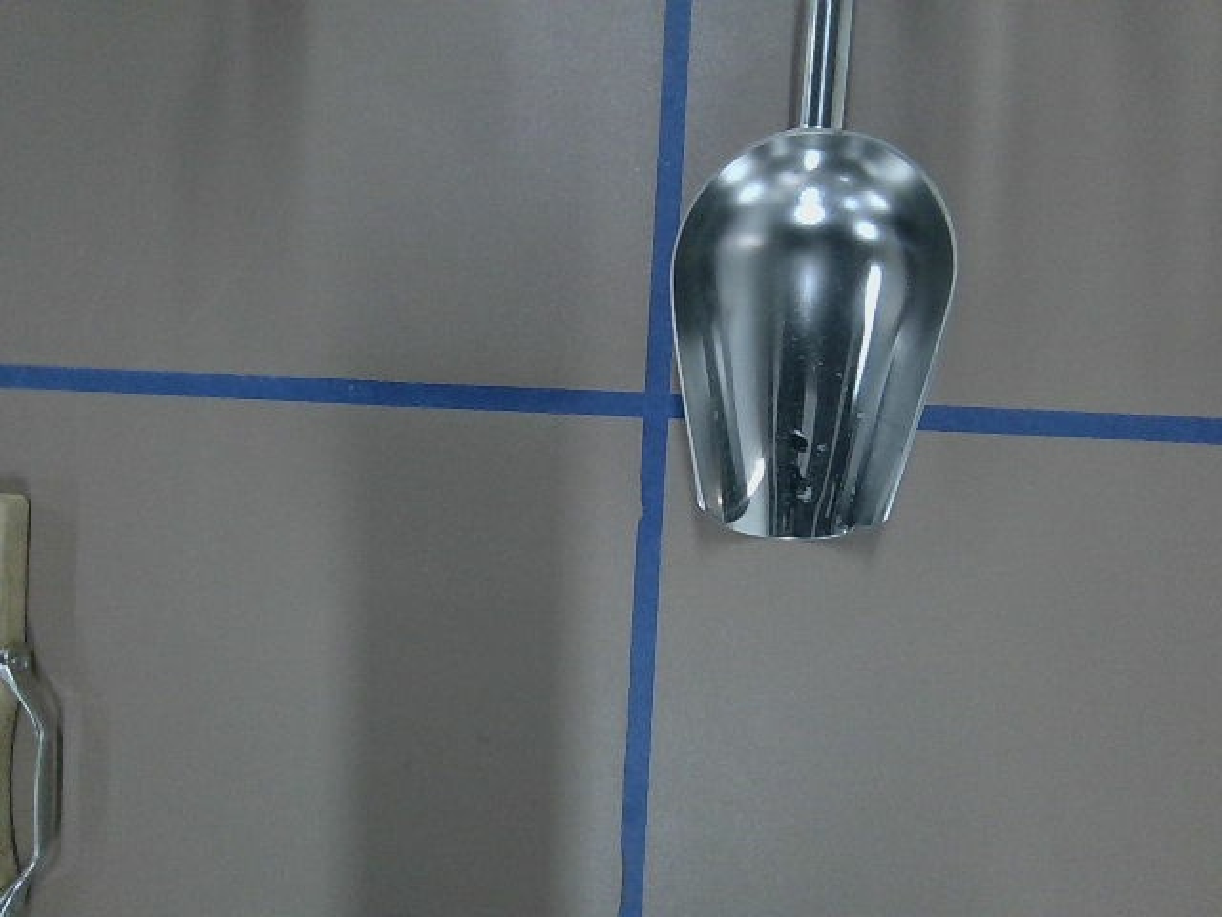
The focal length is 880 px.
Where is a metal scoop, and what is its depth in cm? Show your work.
Position in the image: (812, 272)
Endpoints: (673, 269), (953, 269)
Apparent size = 953 - 673 = 280 px
Actual size ≈ 9.8 cm
Depth = focal length · actual size / apparent size = 880 · 9.8 / 280 = 30.8 cm
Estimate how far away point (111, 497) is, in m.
0.367
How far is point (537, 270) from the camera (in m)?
0.351
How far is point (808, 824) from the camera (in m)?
0.349
